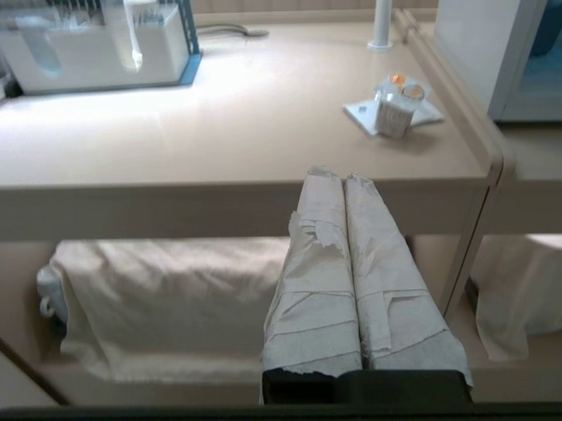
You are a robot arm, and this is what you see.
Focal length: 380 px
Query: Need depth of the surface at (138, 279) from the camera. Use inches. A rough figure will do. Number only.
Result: 32
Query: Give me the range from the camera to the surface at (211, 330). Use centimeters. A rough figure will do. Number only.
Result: 81
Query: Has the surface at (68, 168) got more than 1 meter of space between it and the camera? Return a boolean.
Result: false
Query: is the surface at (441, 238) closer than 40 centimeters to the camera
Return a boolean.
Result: false
